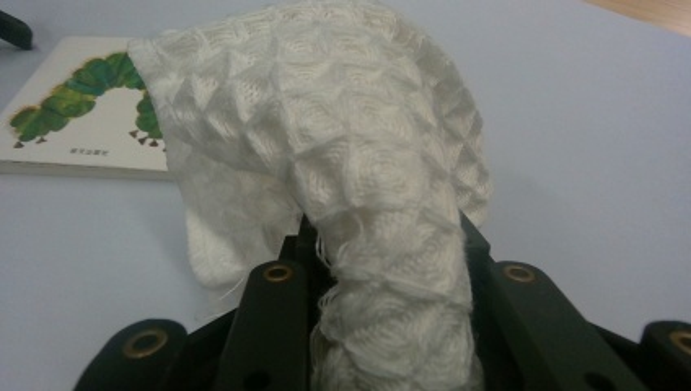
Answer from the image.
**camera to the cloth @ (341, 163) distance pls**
Roughly 7.2 centimeters

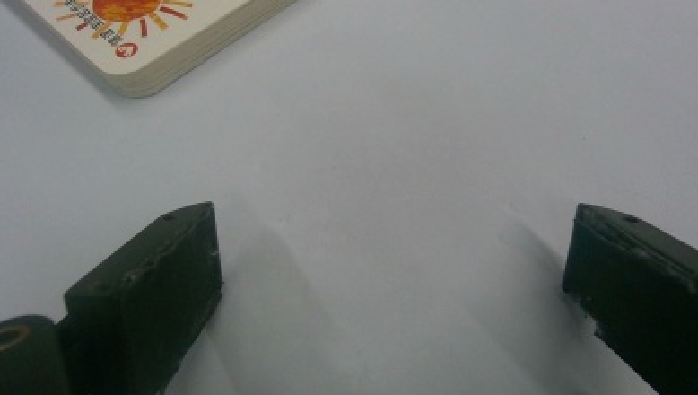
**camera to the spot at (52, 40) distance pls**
Roughly 14.2 centimeters

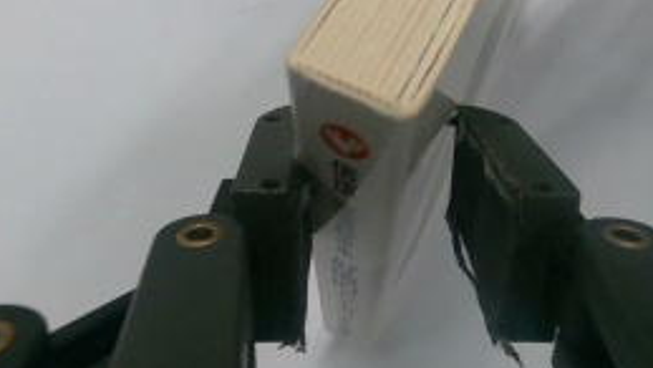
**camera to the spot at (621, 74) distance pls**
Roughly 23.5 centimeters

